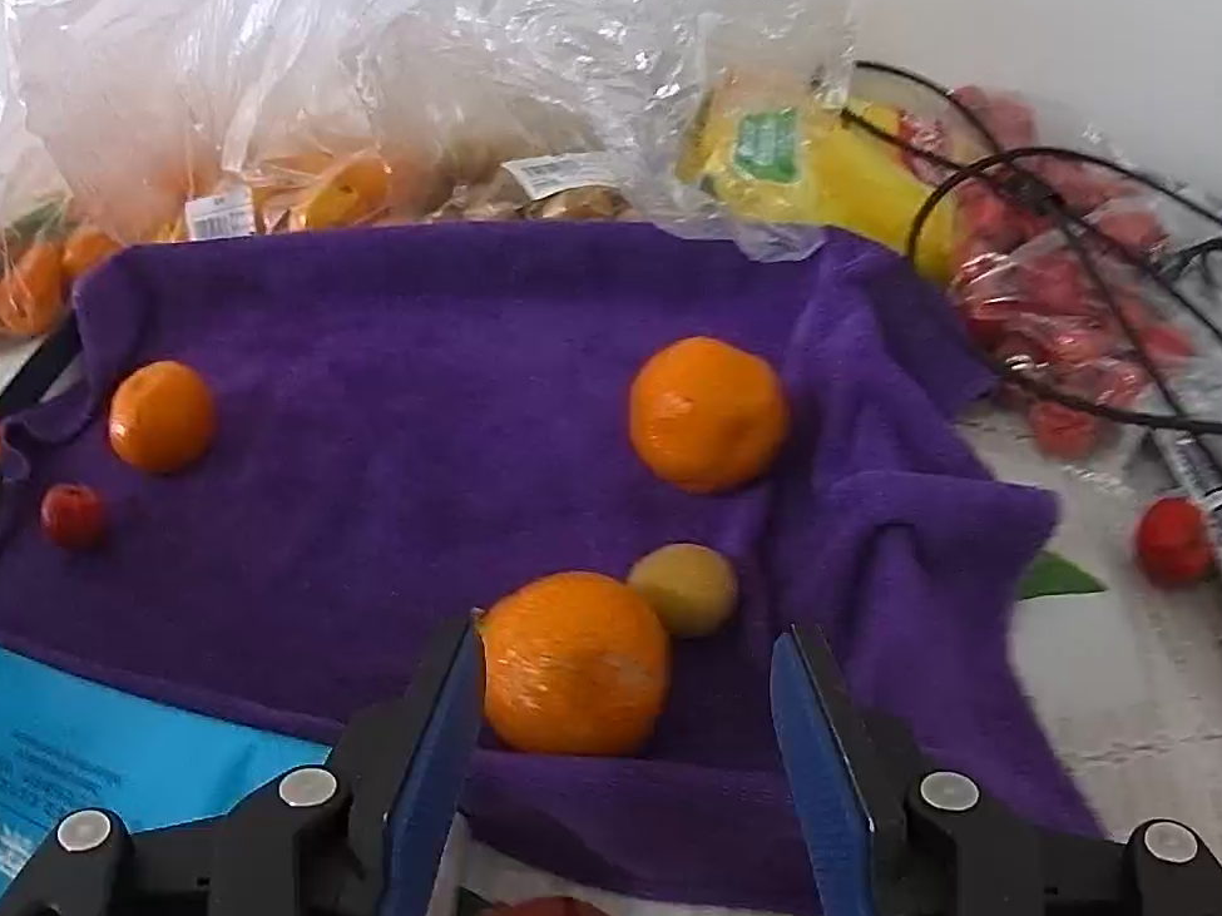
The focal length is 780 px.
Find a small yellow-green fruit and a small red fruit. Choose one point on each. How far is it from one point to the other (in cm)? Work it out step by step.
Small yellow-green fruit: at (686, 580), depth ≈ 18.2 cm
Small red fruit: at (1173, 546), depth ≈ 18.5 cm
Difference across the image ≈ 14.6 cm
Depth difference = 18.5 − 18.2 = 0.3 cm
Total distance = √(difference across the image² + depth difference²) = √(14.6² + 0.3²) = 14.6 cm
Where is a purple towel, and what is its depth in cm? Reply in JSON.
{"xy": [421, 394], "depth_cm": 26.5}
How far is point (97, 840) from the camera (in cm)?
6.0
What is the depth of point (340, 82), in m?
0.26
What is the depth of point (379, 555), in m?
0.22
